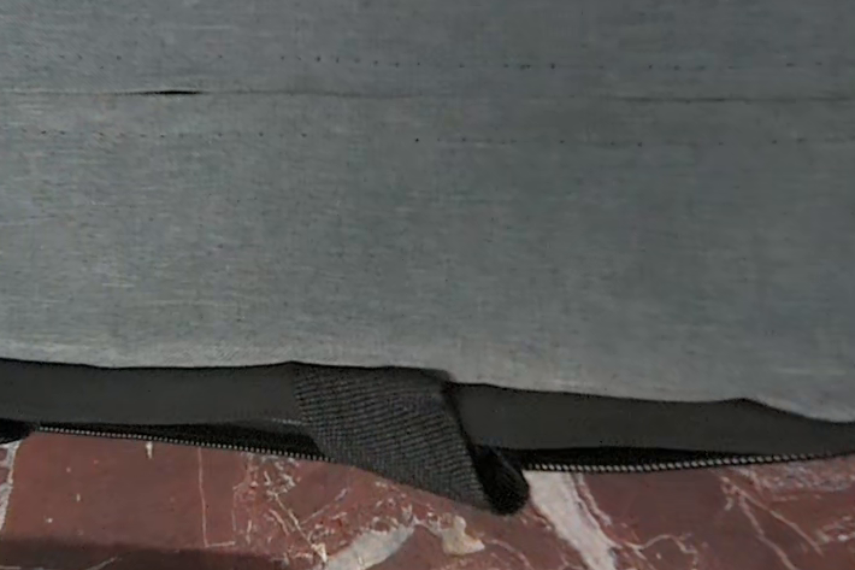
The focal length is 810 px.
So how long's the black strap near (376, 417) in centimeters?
About 5.1 centimeters.
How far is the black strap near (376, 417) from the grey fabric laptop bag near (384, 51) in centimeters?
About 8.1 centimeters.
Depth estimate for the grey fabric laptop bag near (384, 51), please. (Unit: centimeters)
About 19.2 centimeters.
